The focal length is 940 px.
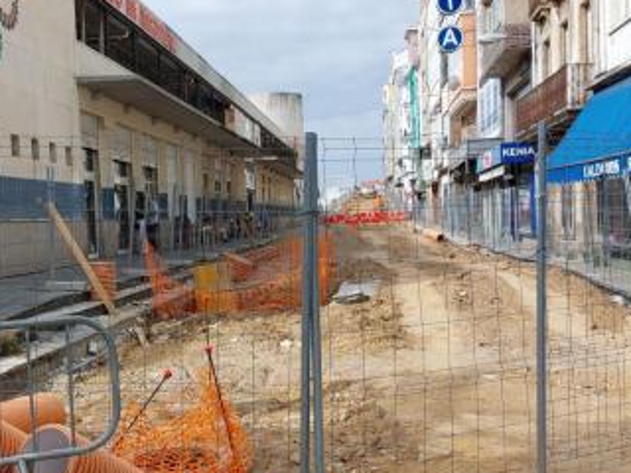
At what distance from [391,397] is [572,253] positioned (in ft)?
8.81

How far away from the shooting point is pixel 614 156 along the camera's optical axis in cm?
1530

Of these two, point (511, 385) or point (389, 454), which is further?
point (511, 385)

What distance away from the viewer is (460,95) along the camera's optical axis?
176ft

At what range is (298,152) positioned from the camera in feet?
18.9

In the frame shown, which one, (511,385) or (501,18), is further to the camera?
(501,18)

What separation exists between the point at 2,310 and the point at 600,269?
794 cm

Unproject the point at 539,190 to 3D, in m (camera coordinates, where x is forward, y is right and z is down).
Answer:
(5.43, 1.24, -0.26)

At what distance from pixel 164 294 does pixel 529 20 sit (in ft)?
69.9

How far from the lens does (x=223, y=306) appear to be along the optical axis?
1594cm

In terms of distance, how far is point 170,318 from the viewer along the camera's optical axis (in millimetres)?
15508

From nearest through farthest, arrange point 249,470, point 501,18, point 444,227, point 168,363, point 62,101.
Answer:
point 249,470 → point 444,227 → point 168,363 → point 62,101 → point 501,18

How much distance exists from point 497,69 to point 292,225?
29992mm

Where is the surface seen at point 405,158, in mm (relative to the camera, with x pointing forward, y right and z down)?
(5881, 542, -477)

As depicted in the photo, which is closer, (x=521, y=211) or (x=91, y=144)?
(x=521, y=211)

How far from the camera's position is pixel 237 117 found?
51.5 meters

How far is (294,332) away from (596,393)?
5407 mm

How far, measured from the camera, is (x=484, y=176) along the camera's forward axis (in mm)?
39784

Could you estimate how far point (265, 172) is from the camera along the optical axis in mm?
27279

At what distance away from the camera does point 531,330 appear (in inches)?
513

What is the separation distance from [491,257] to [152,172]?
22873 millimetres

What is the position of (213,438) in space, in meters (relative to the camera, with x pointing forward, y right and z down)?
(6.74, -0.73, 1.46)

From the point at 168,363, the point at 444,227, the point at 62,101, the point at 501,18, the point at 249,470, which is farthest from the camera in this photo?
the point at 501,18
